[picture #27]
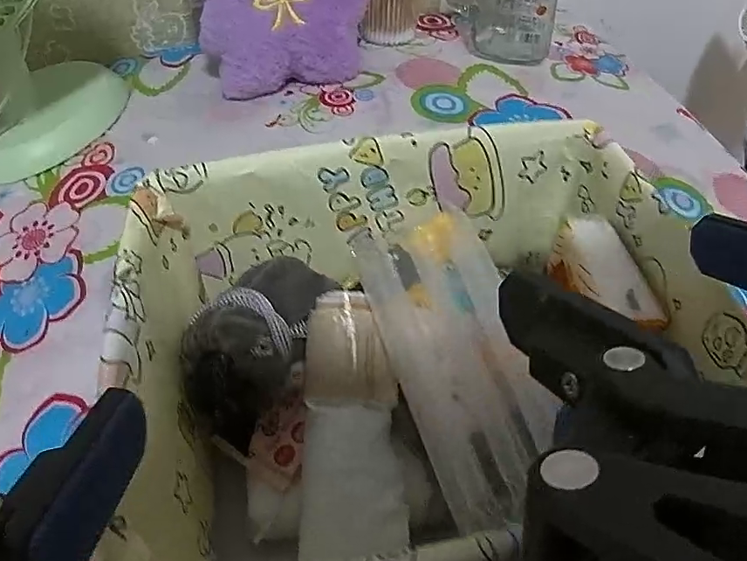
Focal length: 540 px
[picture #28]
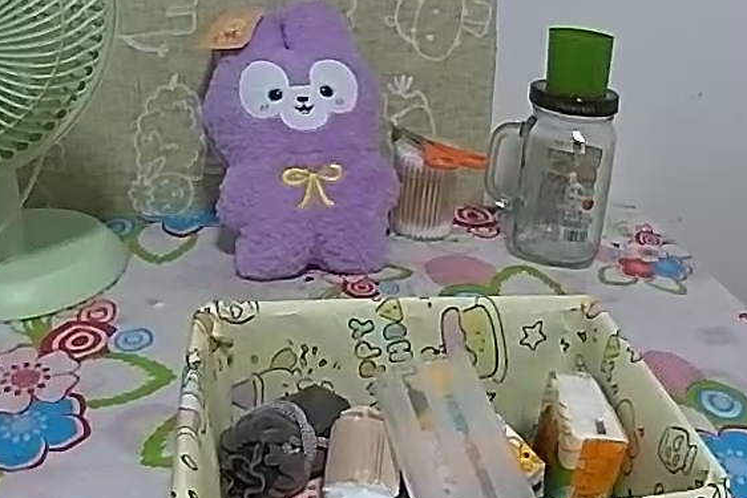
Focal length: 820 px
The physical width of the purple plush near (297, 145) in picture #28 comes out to 0.13 meters.
